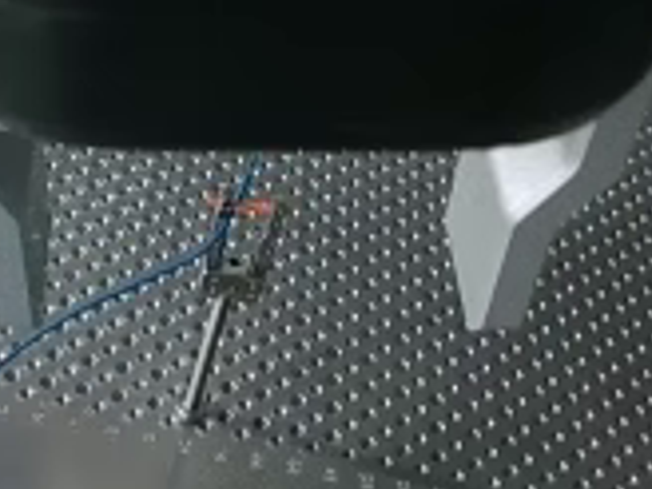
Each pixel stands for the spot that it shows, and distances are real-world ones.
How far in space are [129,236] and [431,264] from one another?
194mm

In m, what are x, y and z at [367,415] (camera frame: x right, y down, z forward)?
(0.023, 0.096, 0.688)

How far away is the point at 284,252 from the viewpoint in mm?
761

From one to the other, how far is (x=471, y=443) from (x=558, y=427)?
5.8cm

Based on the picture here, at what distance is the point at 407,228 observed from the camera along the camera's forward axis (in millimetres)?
804

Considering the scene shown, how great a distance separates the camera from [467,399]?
71.6 cm

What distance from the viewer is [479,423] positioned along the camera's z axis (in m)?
0.706

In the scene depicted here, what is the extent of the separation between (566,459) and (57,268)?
311 mm

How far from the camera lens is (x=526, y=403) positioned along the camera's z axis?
0.724 metres

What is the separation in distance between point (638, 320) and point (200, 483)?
319 mm

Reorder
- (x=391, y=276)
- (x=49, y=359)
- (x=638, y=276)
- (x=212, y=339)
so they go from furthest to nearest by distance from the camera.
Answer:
1. (x=638, y=276)
2. (x=391, y=276)
3. (x=49, y=359)
4. (x=212, y=339)

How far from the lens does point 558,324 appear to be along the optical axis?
776 mm

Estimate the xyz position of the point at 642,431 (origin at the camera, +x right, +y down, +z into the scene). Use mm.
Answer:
(181, 108, 732)

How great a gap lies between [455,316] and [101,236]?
0.731ft

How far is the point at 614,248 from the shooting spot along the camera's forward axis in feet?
2.751

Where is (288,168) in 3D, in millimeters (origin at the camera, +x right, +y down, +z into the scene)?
(-25, -51, 814)

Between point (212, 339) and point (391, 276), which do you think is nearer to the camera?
point (212, 339)

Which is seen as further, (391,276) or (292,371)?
(391,276)

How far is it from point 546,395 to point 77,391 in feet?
0.907

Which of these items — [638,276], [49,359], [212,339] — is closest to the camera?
[212,339]

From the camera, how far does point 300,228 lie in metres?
0.779

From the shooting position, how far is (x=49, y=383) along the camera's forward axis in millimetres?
647

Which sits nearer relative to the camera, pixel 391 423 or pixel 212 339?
pixel 212 339
